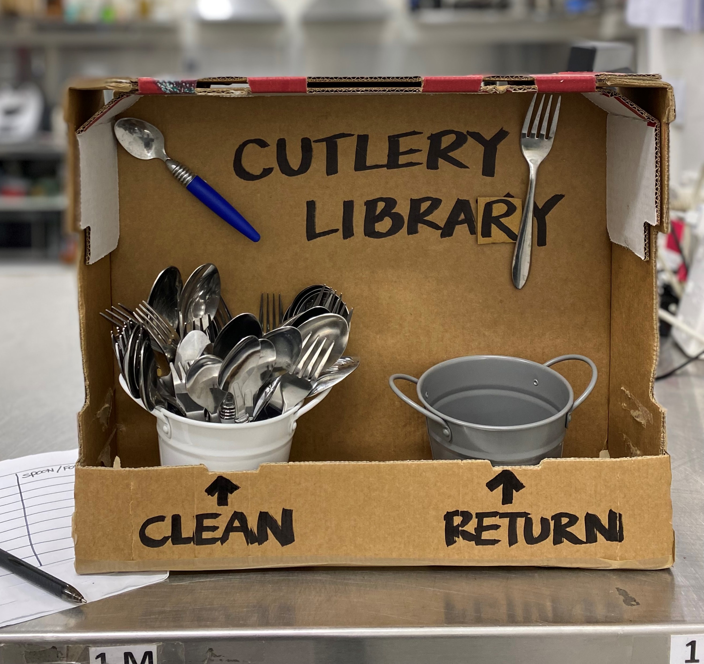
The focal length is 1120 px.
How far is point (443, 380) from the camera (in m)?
1.089
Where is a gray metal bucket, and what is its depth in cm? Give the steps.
Location: (495, 407)
Edges: (397, 395), (576, 407)
Size in the image = sqrt((576 - 397)^2 + (407 - 395)^2) = 179 px
True size: about 17.3 cm
Distance from the camera = focal length * true size / size in the image = 1120 * 17.3 / 179 = 108.2 cm
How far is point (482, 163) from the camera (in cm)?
110.1
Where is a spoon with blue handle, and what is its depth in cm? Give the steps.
Location: (198, 186)
Edges: (117, 120), (258, 239)
Size in the image = sqrt((258 - 117)^2 + (239 - 120)^2) = 185 px
True size: about 17.8 cm
Distance from the camera = focal length * true size / size in the image = 1120 * 17.8 / 185 = 107.8 cm
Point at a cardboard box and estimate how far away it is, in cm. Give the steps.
Location: (392, 323)
Edges: (84, 315), (654, 315)
Size in the image = 654 - 84 = 570 px
True size: about 55.5 cm
Distance from the camera = focal length * true size / size in the image = 1120 * 55.5 / 570 = 109.1 cm
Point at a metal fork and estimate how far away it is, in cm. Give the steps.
Location: (533, 158)
Edges: (517, 287), (543, 95)
Size in the image = sqrt((543 - 517)^2 + (287 - 95)^2) = 194 px
True size: about 19.0 cm
Distance from the camera = focal length * true size / size in the image = 1120 * 19.0 / 194 = 109.7 cm
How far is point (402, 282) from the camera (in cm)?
112.4
